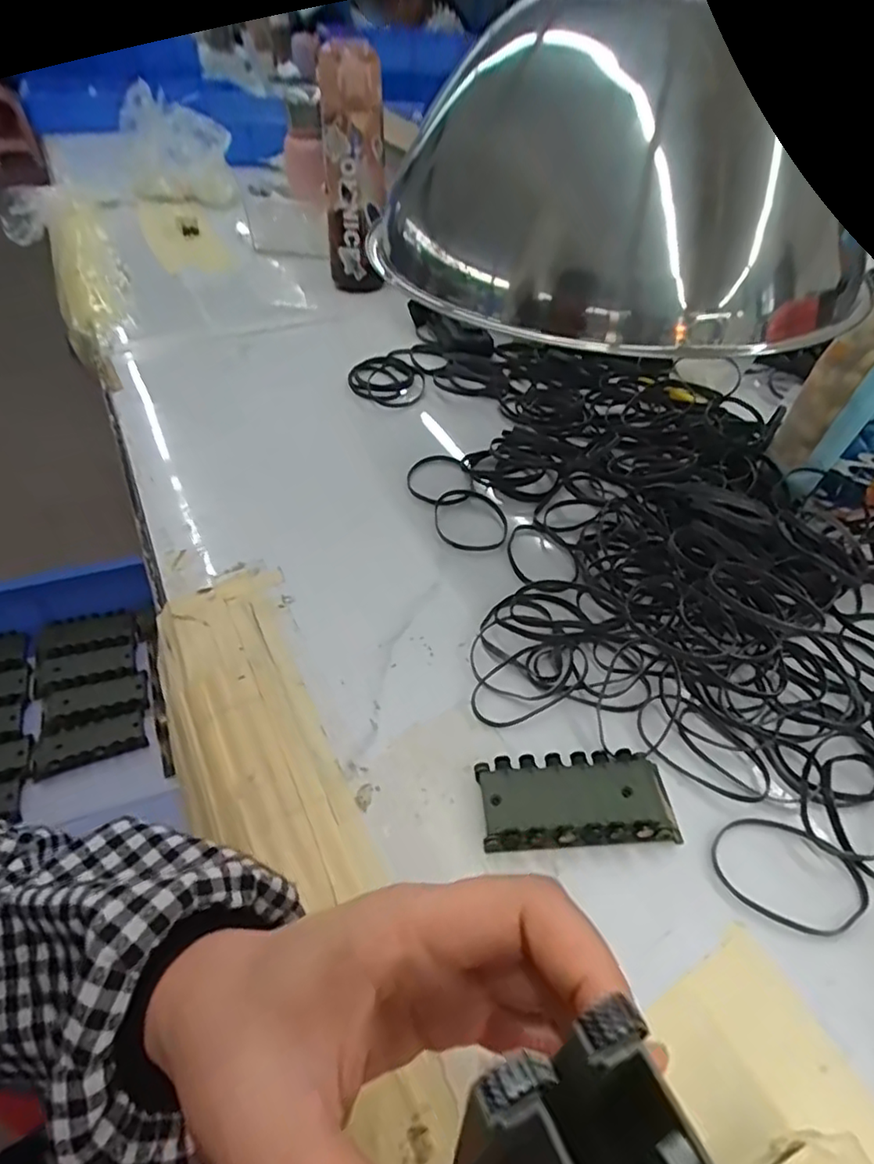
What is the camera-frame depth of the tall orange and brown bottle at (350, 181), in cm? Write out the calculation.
Opposite edges: (347, 38), (360, 292)
True size across the line of sight ≈ 29.4 cm
Size in pixels = √((360 − 347)² + (292 − 38)²) = 254 px
Focal length ≈ 630 px
Distance = focal length × true size ÷ size in pixels = 630 × 29.4 ÷ 254 = 72.9 cm
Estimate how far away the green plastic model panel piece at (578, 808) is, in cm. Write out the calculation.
Opposite edges: (482, 804), (667, 795)
True size across the line of sight ≈ 9.2 cm
Size in pixels = √((667 − 482)² + (804 − 795)²) = 185 px
Distance = focal length × true size ÷ size in pixels = 630 × 9.2 ÷ 185 = 31.3 cm
